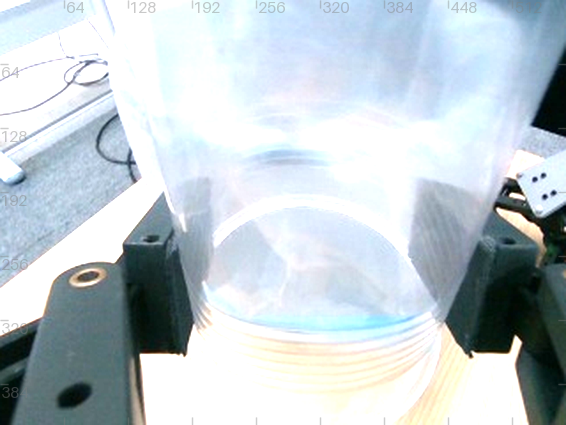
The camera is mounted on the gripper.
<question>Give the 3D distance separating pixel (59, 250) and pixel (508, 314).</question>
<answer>490 mm</answer>
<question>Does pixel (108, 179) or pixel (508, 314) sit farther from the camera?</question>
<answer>pixel (108, 179)</answer>
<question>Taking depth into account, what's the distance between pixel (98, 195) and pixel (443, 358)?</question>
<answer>1309 mm</answer>
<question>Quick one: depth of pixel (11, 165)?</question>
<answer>1436 mm</answer>
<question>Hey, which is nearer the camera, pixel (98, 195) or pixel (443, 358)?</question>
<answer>pixel (443, 358)</answer>
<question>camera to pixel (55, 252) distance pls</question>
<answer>456 mm</answer>
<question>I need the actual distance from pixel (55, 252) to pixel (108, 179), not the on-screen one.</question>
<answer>1048 mm</answer>
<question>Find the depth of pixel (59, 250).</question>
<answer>457 mm</answer>
